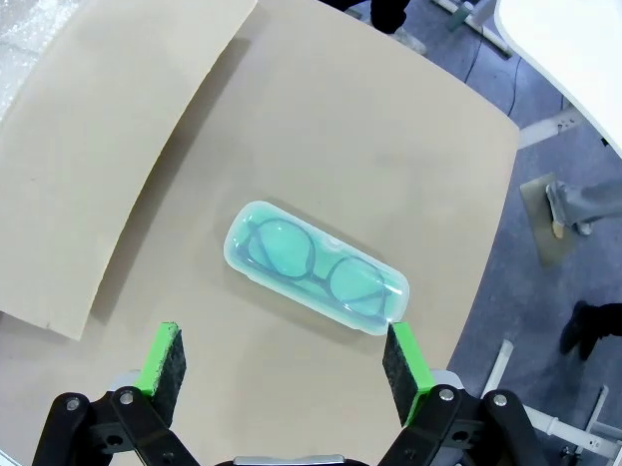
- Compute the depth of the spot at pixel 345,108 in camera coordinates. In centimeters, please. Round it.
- 33cm
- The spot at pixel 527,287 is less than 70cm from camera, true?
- No
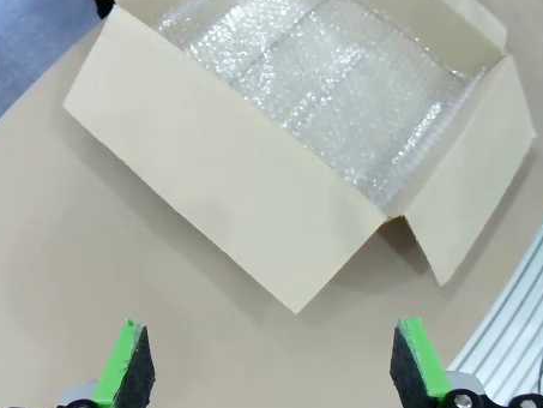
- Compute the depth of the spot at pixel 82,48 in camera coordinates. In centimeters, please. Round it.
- 49cm
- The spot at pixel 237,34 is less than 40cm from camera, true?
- No
